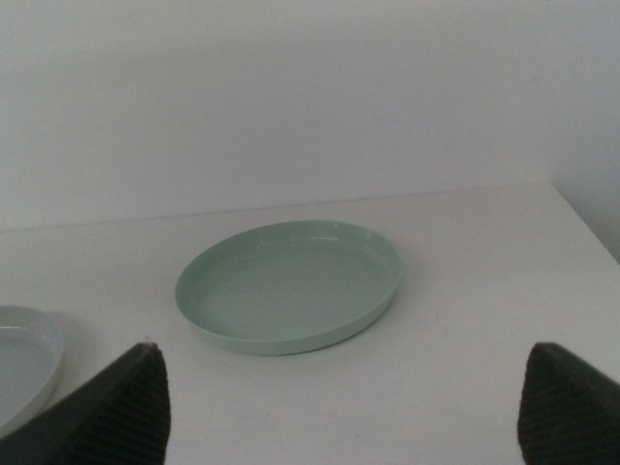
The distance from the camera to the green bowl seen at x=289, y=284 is 488 millimeters.
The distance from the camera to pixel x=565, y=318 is 414 millimeters.
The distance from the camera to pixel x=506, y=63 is 570 millimeters.
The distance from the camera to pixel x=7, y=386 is 407 millimeters.
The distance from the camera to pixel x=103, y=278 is 542 millimeters.
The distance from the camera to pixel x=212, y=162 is 622 millimeters.
